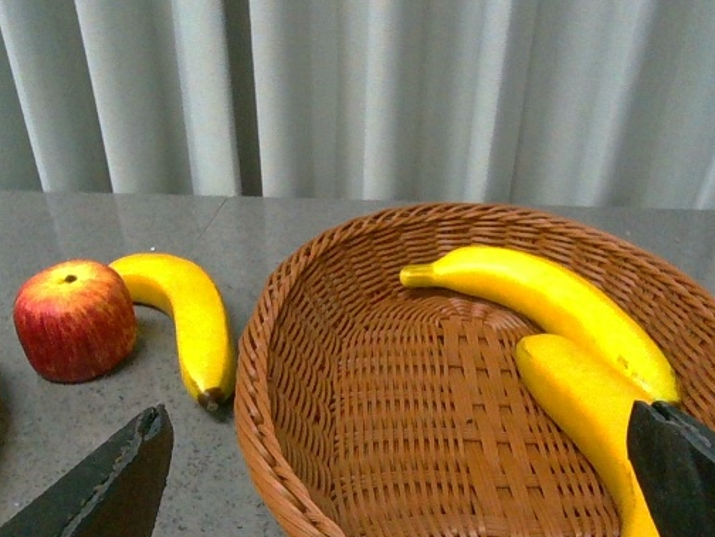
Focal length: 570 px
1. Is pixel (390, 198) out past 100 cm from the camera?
No
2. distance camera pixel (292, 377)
Roughly 29.2 cm
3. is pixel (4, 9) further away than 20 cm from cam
Yes
